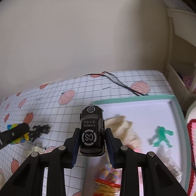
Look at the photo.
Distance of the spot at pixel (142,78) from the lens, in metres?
Looks like 0.306 metres.

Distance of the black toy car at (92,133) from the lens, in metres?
Looks like 0.100 metres.

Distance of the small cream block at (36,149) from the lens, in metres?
Looks like 0.175 metres.

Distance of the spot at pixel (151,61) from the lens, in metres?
Looks like 0.367 metres.

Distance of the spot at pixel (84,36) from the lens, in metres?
Looks like 0.318 metres.

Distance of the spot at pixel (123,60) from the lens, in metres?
Looks like 0.391 metres.

